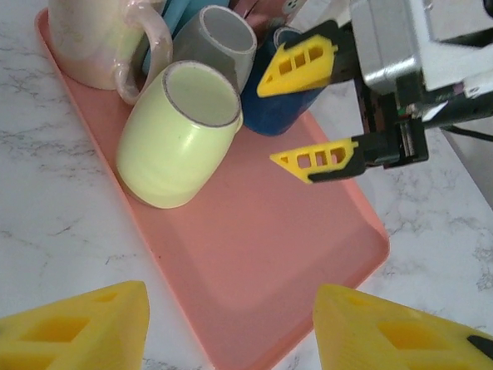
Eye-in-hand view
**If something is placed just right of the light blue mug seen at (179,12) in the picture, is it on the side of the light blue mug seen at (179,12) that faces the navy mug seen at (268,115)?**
yes

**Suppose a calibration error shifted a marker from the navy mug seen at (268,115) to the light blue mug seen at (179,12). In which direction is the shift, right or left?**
left

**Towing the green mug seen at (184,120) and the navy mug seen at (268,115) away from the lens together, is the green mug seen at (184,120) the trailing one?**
yes

